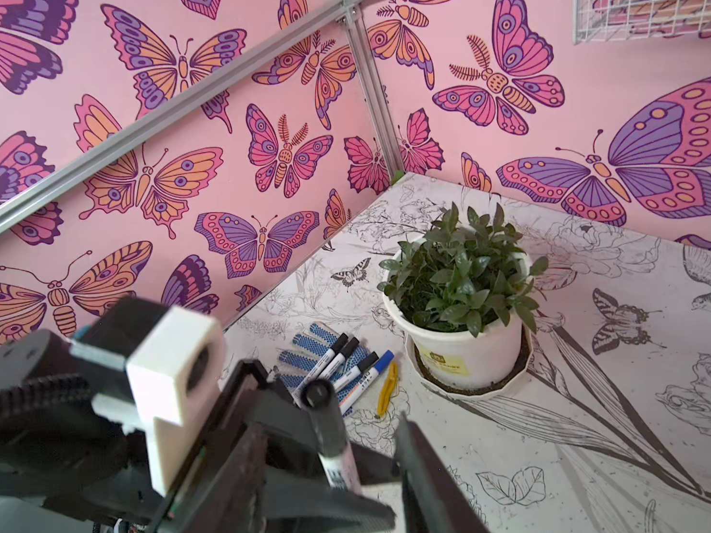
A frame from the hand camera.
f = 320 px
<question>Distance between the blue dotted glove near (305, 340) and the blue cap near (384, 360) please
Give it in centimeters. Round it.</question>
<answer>approx 16 cm</answer>
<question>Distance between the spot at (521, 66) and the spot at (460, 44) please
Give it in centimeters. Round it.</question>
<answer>approx 11 cm</answer>
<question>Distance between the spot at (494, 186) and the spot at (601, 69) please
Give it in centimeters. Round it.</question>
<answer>approx 27 cm</answer>
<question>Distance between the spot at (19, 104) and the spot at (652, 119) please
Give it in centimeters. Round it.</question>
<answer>approx 88 cm</answer>
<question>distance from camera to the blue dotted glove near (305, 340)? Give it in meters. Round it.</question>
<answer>The camera is 0.59 m from the blue dotted glove near (305, 340).</answer>
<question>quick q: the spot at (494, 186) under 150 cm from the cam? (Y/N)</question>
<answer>Y</answer>
